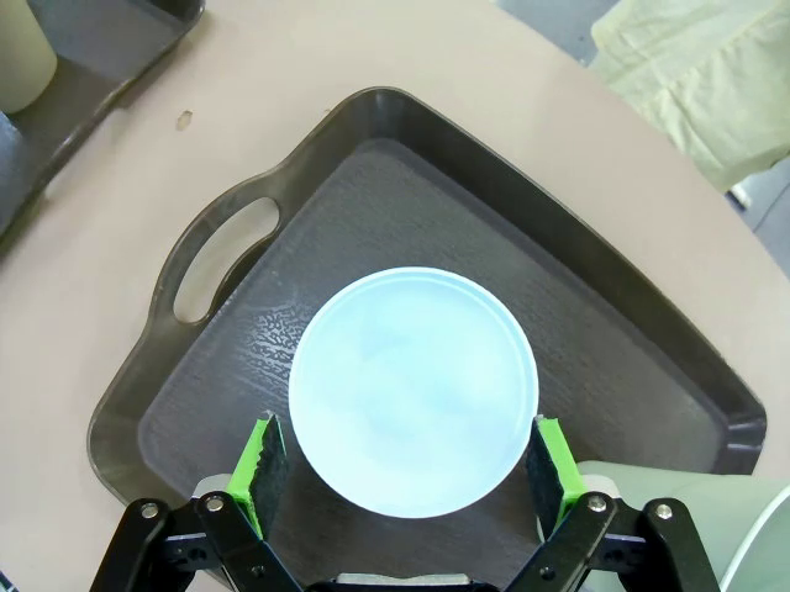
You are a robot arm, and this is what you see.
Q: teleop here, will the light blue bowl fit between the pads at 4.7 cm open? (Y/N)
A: N
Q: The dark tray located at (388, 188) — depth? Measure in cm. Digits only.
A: 26.0
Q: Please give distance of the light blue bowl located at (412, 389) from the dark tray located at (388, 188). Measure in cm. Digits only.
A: 12.6
